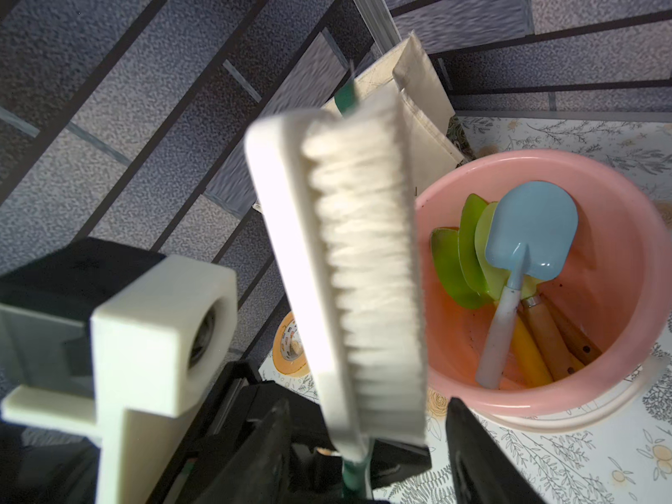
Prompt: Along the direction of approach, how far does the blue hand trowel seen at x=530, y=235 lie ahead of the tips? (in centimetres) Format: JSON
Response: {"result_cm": 19}

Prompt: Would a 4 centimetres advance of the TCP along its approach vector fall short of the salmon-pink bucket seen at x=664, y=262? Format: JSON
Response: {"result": true}

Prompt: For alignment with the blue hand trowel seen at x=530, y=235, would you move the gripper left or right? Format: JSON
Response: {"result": "right"}

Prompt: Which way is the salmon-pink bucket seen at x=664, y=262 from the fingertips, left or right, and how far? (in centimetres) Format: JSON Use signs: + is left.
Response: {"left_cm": -18}

